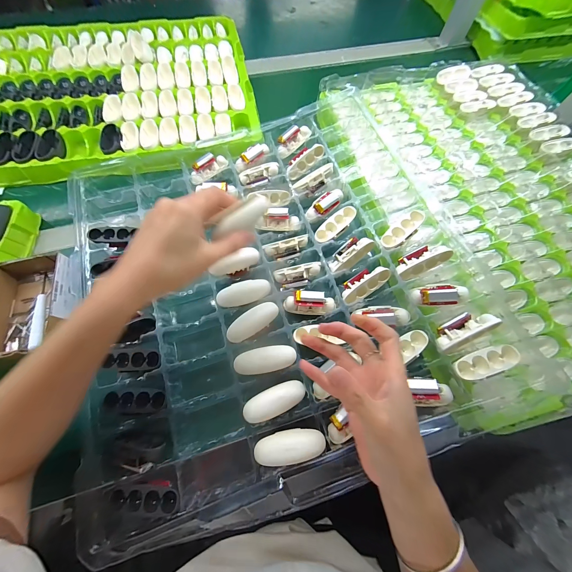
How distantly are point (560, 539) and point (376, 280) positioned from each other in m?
0.950

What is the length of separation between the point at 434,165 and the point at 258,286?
356 mm

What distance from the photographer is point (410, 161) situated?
0.400m

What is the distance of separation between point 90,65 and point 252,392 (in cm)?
66.5

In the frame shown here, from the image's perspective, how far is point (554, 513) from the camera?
66.7 centimetres

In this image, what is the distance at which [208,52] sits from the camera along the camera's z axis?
1.645 feet

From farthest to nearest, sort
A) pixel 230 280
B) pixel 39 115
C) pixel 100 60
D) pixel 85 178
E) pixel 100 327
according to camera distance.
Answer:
1. pixel 100 60
2. pixel 39 115
3. pixel 85 178
4. pixel 230 280
5. pixel 100 327

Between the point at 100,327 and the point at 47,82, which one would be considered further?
the point at 47,82

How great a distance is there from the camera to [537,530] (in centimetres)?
65.6

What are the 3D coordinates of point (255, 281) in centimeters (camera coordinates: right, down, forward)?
(-3.8, -0.5, 30.7)

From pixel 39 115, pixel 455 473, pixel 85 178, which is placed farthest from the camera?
pixel 455 473

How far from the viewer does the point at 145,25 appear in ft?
1.745

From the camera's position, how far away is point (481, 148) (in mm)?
422

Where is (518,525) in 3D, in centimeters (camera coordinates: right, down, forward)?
(63.8, 65.9, 67.3)

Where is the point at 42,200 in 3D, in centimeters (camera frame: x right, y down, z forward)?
(-41.8, -14.6, 42.1)

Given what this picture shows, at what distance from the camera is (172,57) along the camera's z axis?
0.508m

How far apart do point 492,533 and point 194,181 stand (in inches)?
45.30

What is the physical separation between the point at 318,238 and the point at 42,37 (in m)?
0.734

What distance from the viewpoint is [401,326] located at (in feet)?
0.891

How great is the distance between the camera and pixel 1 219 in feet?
1.063

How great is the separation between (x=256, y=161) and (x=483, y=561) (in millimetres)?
1082

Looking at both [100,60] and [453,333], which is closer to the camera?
[453,333]
